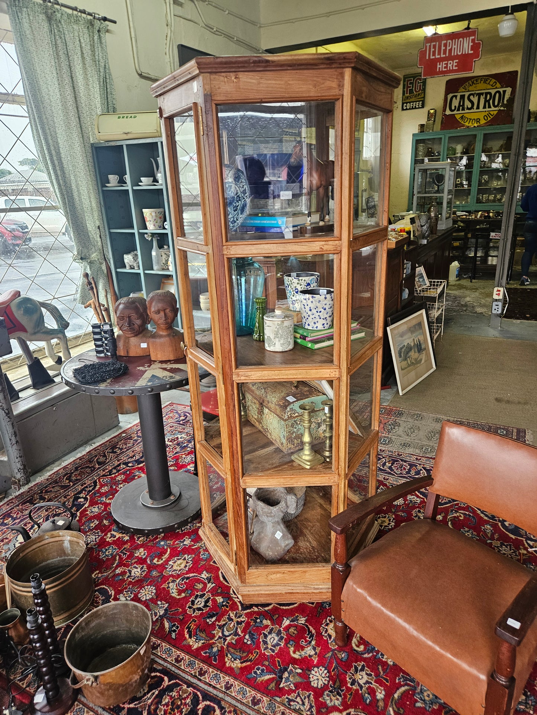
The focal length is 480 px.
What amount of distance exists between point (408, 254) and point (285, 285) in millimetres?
2847

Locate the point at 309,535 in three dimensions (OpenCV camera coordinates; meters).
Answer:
(0.18, 0.77, 2.08)

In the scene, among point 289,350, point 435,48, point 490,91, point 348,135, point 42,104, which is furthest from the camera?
point 490,91

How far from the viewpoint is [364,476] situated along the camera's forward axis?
6.99 feet

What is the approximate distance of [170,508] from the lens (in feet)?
8.38

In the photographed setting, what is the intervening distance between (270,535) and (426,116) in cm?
900

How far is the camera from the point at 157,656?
70.0 inches

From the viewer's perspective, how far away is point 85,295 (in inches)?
151

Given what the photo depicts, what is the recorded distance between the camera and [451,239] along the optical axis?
22.1 feet

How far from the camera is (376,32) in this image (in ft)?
16.5

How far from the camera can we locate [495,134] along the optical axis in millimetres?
8016

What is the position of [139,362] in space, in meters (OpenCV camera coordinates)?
(-0.65, 0.03, 2.41)

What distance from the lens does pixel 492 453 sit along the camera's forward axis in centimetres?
160

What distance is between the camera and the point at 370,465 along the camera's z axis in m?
2.14

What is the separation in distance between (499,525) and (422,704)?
3.62 feet

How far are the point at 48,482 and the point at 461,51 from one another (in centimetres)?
487

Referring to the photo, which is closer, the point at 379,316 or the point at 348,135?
the point at 348,135

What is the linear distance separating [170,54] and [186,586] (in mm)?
4421

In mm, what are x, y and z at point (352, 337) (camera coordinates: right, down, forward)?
(304, -72, 1729)

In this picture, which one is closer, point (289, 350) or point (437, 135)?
point (289, 350)

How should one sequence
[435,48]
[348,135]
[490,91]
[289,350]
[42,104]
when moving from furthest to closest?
[490,91]
[435,48]
[42,104]
[289,350]
[348,135]

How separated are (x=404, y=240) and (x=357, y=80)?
2.52m

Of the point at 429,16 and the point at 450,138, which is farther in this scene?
the point at 450,138
